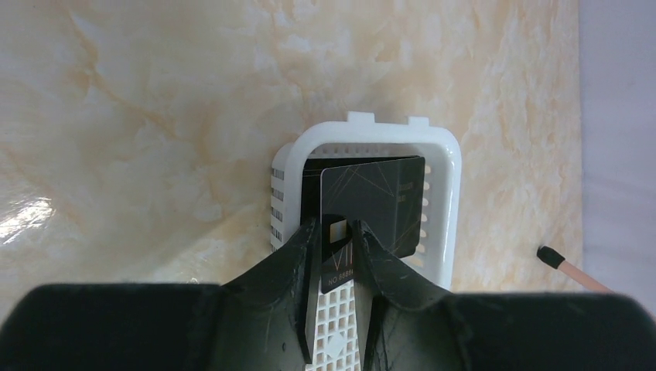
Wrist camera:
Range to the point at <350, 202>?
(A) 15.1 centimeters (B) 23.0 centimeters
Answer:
(A)
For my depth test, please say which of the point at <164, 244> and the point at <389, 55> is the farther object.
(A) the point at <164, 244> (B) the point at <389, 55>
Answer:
(B)
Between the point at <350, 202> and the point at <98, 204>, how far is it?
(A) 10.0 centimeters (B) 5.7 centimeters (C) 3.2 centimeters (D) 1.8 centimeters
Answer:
(A)
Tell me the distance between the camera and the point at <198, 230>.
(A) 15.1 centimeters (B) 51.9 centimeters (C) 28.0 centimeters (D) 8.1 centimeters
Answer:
(A)
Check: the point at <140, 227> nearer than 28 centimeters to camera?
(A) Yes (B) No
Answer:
(A)
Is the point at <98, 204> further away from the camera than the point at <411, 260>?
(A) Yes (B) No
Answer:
(B)
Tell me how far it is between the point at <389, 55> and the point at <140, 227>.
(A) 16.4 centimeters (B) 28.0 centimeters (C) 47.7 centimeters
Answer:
(A)
